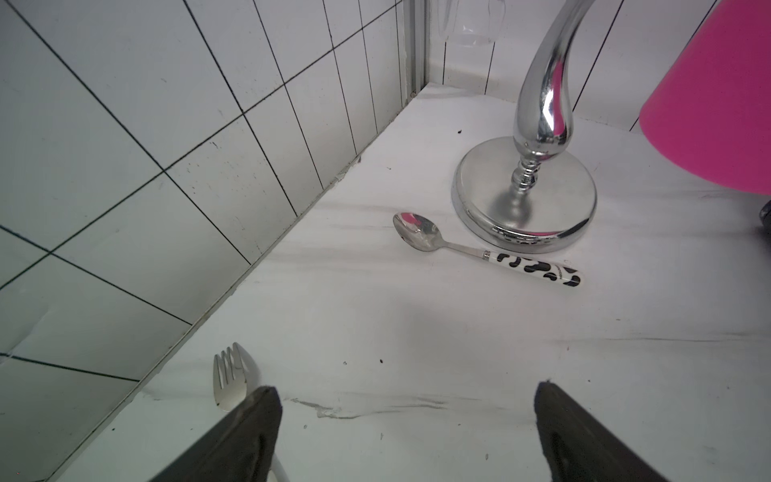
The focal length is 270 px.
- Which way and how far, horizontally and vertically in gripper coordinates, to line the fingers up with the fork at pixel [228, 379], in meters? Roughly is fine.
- To center the fork at pixel [228, 379] on the tool axis, the gripper moves 0.14 meters to the left and 0.11 meters down.
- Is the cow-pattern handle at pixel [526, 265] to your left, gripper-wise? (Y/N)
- N
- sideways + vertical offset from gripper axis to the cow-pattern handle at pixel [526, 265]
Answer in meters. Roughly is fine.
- Move the gripper 0.12 meters to the right and 0.04 meters down.
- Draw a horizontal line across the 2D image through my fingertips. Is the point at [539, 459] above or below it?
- In the 2D image, the point at [539, 459] is below the fingertips.
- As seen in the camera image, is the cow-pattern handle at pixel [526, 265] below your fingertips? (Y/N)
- N.
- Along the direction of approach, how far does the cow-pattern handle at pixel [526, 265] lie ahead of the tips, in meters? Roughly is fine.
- I'd say 0.15 meters.
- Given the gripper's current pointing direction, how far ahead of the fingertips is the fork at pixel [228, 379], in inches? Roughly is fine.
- About 3 inches.
